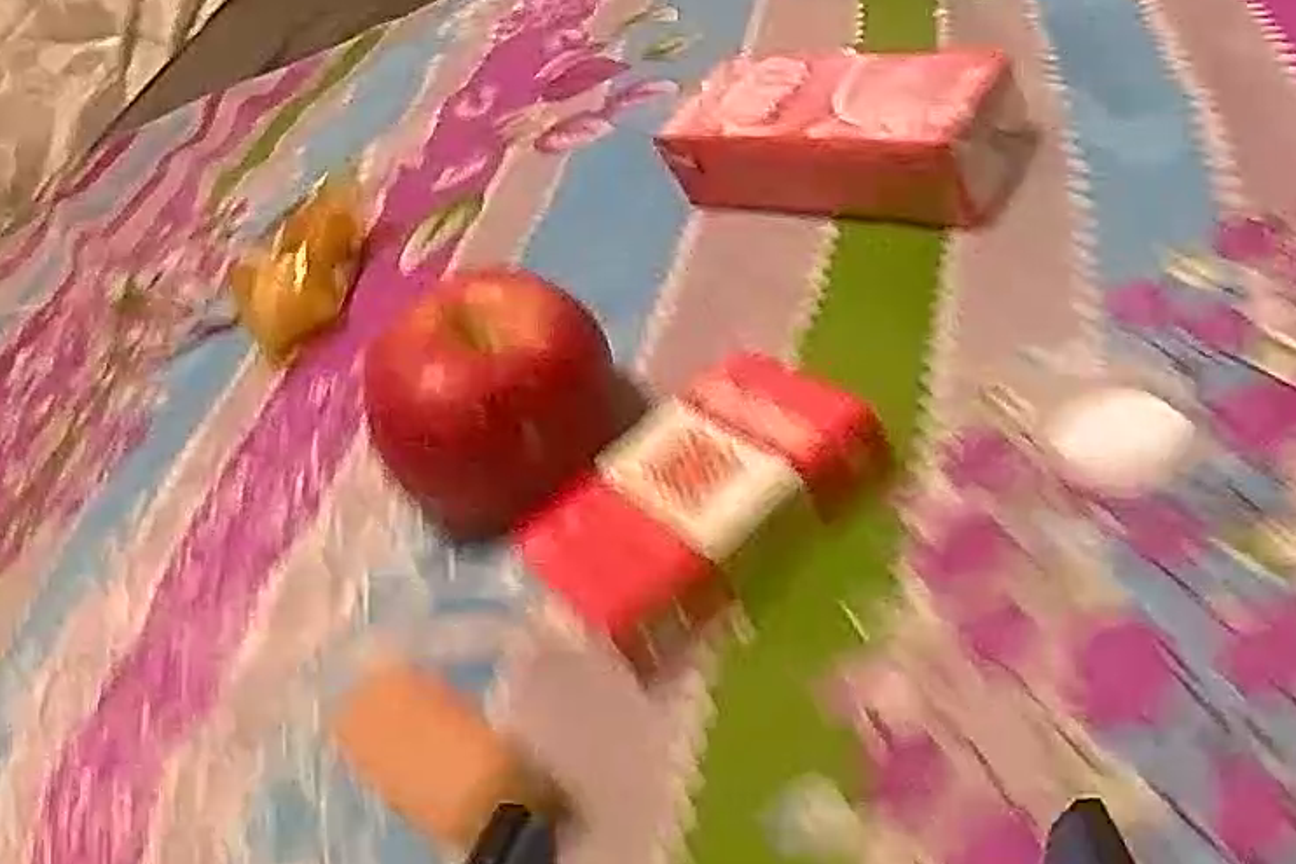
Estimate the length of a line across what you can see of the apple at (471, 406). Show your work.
Actual span ≈ 7.6 cm
Endpoints: (390, 473), (589, 311)
Span in the image = √((589 − 390)² + (473 − 311)²) = 257 px
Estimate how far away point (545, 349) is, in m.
0.296
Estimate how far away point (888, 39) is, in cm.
44.4
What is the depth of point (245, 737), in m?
0.292
